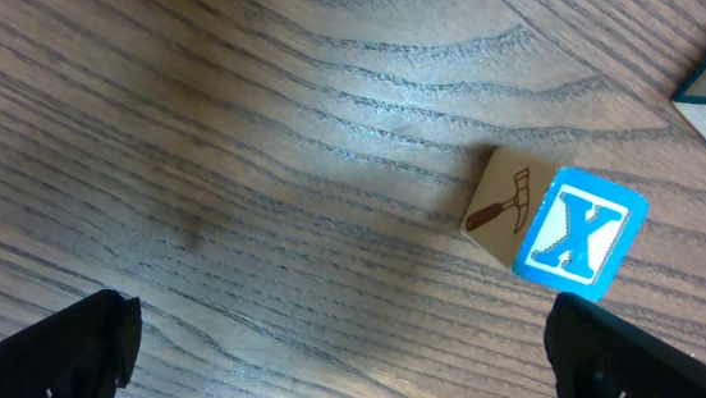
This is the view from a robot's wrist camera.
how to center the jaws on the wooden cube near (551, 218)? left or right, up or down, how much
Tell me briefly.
Just 0.058 meters right and 0.015 meters up.

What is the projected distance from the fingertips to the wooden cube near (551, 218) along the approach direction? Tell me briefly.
About 0.018 meters, forward only.

